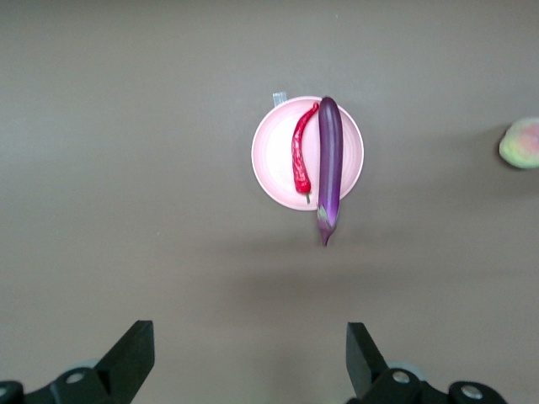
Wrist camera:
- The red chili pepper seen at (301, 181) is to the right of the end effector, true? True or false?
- true
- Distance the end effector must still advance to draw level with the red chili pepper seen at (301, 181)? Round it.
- 17 inches
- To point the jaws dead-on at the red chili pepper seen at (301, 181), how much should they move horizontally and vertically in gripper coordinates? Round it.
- right by 2 inches; up by 3 inches
